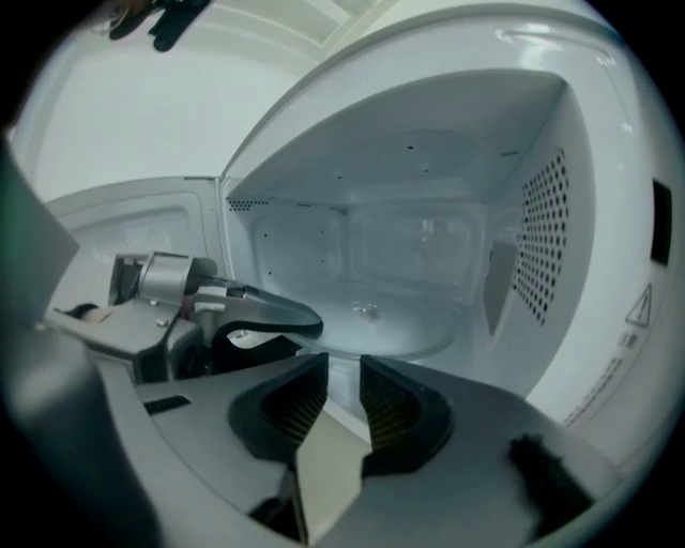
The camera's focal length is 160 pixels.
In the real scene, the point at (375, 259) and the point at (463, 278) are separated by 182mm, point to point.
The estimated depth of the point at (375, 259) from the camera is 351mm.
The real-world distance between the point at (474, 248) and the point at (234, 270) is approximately 369mm.
